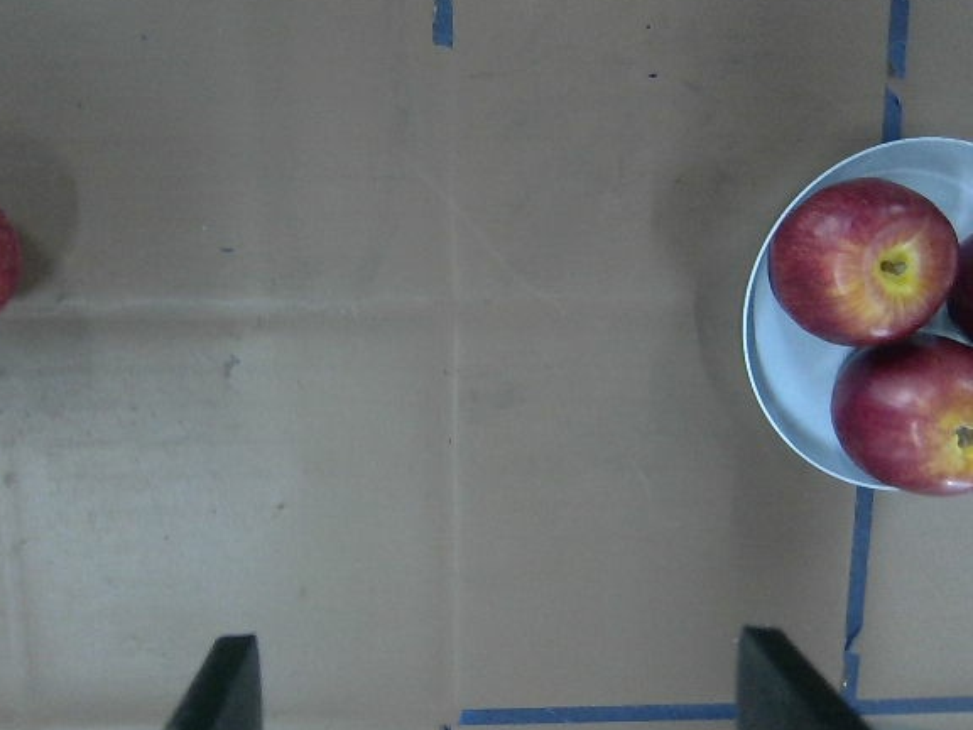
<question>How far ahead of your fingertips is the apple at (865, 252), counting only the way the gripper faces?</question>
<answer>approximately 19.6 cm</answer>
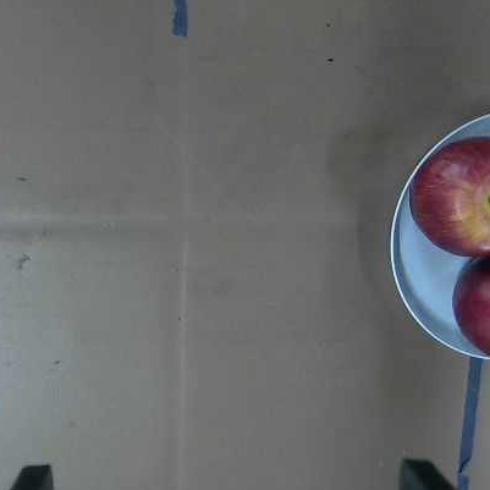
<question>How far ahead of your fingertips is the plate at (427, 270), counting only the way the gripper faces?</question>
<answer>approximately 26.4 cm</answer>
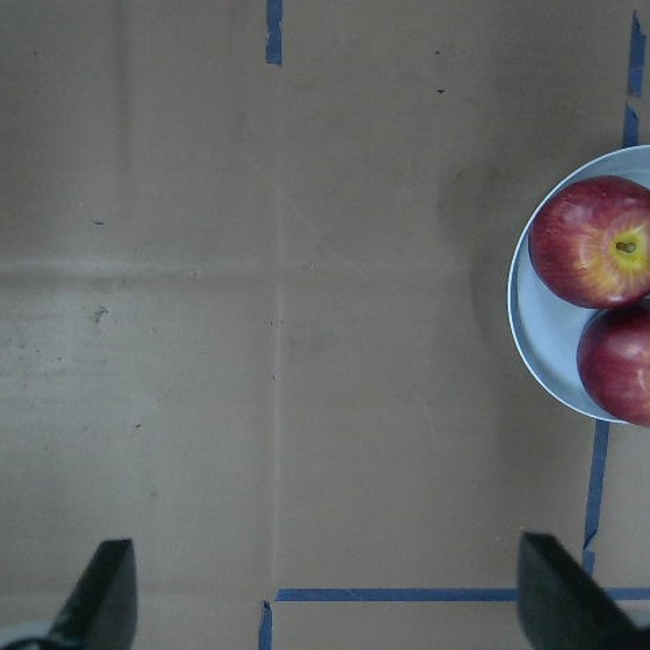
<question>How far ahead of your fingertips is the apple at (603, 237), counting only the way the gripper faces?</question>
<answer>approximately 20.0 cm</answer>
